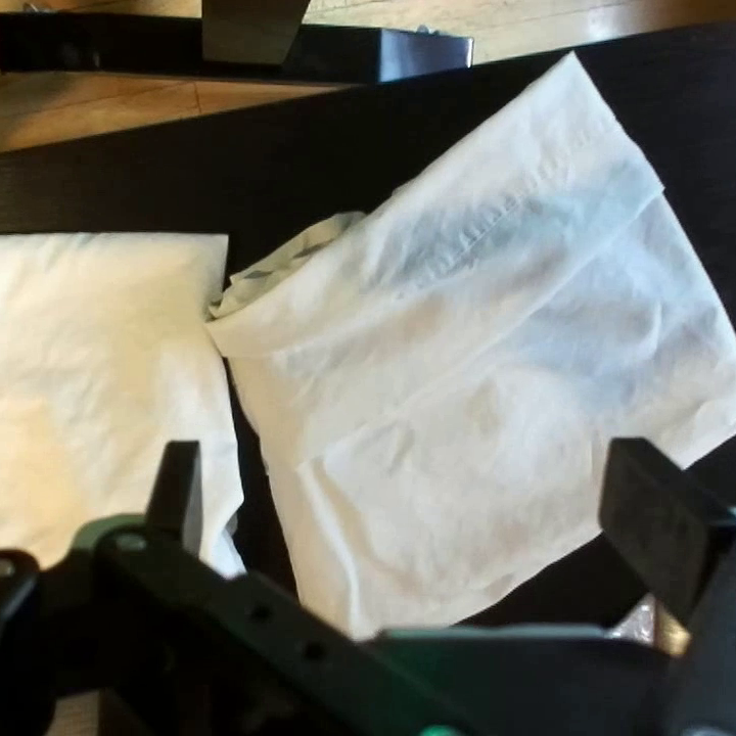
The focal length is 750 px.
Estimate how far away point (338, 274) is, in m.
0.347
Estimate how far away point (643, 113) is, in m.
0.415
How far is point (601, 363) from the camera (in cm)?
40.0
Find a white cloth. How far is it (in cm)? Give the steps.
Position in the image: (494, 330)
Opposite edges: (275, 499), (680, 230)
Span in pixels = sqrt((680 - 275)**2 + (499 - 230)**2) = 486 px
Actual span ~ 25.7 cm
Distance = focal length * actual span / span in pixels = 750 * 25.7 / 486 = 39.7 cm
